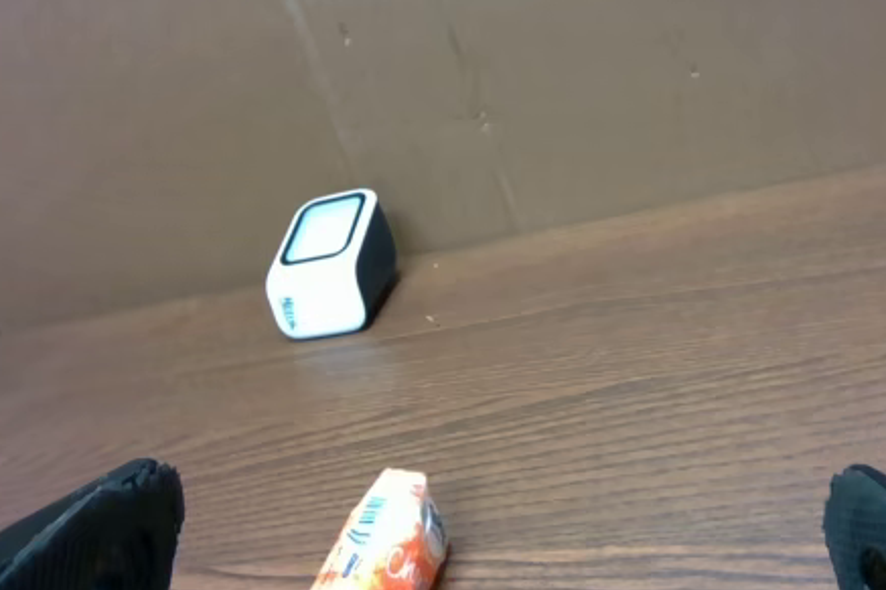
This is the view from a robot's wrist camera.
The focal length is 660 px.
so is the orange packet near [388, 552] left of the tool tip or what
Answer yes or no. Yes
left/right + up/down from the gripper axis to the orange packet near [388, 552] Left: 5.5 centimeters; down: 16.2 centimeters
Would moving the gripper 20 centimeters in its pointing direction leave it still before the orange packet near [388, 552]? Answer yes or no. No
